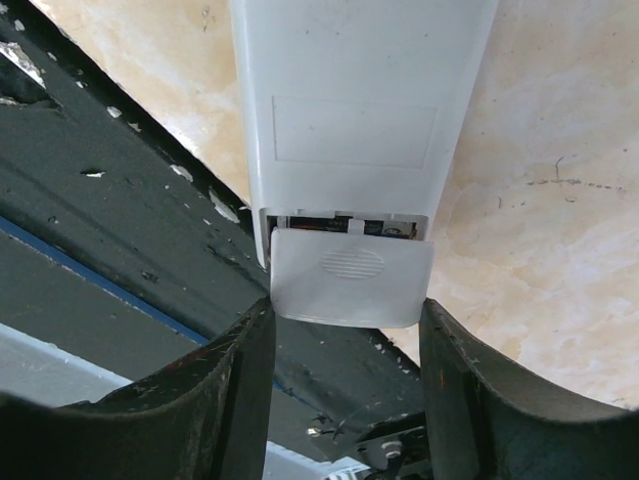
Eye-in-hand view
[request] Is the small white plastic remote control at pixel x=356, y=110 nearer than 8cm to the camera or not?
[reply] no
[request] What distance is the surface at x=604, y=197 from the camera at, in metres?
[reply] Somewhere near 0.140m.
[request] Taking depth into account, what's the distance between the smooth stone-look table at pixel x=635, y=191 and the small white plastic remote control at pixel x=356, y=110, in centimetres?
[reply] I get 10.4cm.
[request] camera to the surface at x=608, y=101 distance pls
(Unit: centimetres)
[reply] Around 11.5cm.
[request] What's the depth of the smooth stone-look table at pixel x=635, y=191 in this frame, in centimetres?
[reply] Roughly 13.7cm.
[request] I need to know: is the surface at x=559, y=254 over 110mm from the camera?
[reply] yes
